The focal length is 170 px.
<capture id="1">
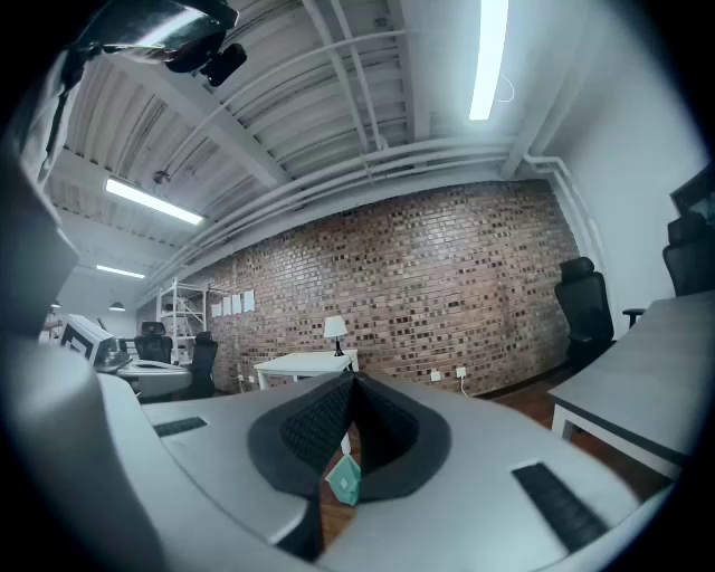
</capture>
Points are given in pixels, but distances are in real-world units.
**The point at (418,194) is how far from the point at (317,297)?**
roughly 1.57 metres

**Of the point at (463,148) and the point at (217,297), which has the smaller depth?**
the point at (463,148)

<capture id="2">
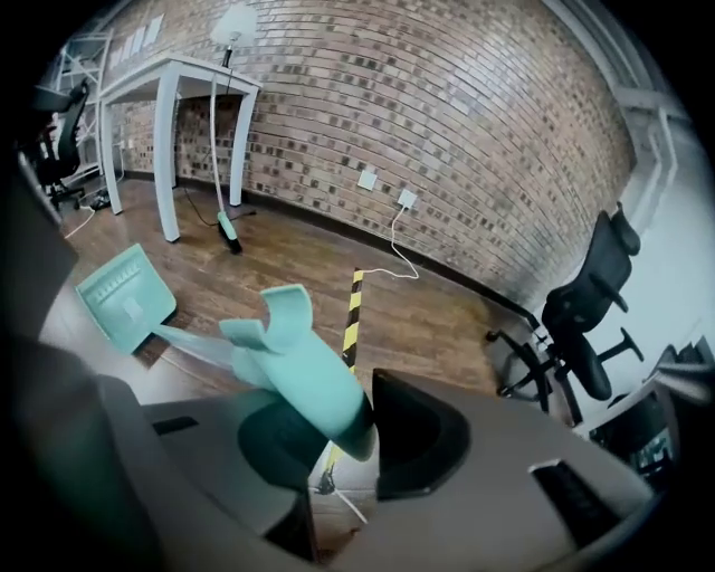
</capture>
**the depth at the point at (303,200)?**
roughly 0.92 metres

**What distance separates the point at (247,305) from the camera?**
roughly 0.48 metres

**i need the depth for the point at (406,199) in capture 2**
roughly 0.87 metres

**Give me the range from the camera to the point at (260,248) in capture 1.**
roughly 2.10 metres

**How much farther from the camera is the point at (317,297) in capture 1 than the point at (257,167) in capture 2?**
1.00 metres

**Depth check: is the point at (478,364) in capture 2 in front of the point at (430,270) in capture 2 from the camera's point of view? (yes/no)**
yes

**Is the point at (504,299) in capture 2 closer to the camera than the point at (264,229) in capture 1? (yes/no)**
yes

